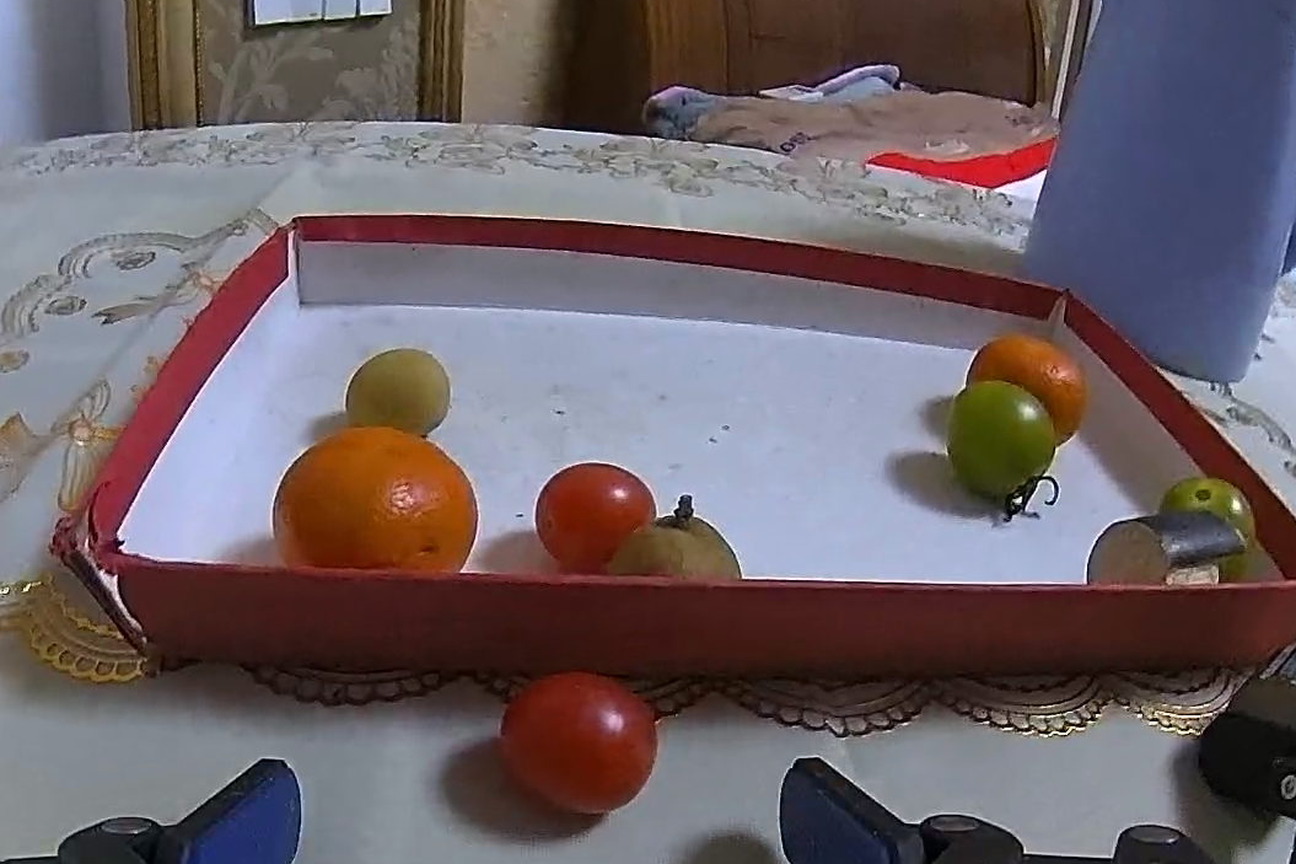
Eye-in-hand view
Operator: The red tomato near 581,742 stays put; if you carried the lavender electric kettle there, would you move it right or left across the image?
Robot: left
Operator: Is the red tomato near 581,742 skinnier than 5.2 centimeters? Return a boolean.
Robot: true
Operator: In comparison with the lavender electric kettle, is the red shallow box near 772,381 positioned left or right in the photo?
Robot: left
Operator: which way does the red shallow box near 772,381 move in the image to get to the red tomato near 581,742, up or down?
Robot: down
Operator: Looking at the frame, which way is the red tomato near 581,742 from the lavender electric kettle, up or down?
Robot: down
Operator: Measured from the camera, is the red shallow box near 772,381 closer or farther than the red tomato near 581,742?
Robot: farther
